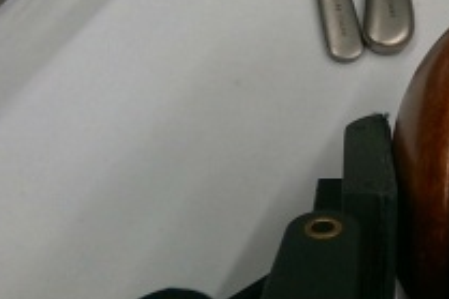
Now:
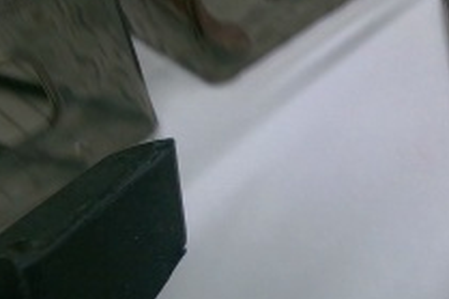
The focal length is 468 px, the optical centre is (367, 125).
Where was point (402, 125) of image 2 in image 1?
[240, 43]
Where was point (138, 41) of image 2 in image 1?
out of view
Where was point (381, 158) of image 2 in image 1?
[212, 94]
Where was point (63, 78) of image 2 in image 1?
out of view
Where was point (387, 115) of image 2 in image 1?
[220, 30]
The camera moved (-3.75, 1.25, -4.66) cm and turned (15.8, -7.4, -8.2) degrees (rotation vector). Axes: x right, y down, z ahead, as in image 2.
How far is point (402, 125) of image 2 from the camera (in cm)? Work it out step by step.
Match in image 1: (240, 43)
Lens distortion: small
Without the rotation = (240, 43) rotated by (-15.8, 7.4, 8.2) degrees = (308, 161)
Disparity in x = 308 - 402 = -94 px
Pixels from centre = 308 - 367 = -59 px
Depth = (focal length * move right - pixels from centre * move ahead) / disparity = (468 * (-3.75) - (-59) * (-4.66)) / (-94) = (-1755 - 274.94) / (-94) = -2029.94 / (-94) = 21.6 cm
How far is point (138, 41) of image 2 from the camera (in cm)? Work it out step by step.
Match in image 1: out of view, so can't triangulate
Estimated depth ≈ 24.7 cm
